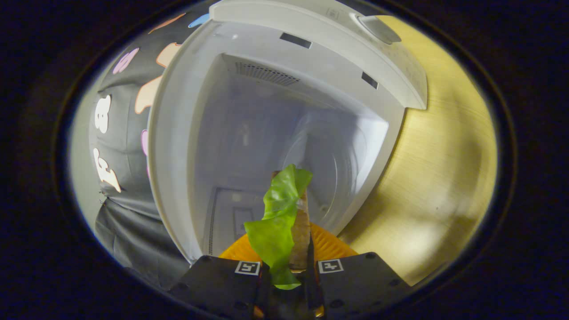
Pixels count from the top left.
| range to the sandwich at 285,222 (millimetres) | 98 |
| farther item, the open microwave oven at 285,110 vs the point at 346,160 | open microwave oven at 285,110 |
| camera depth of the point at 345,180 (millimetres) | 203 |
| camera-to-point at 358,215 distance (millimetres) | 206 |
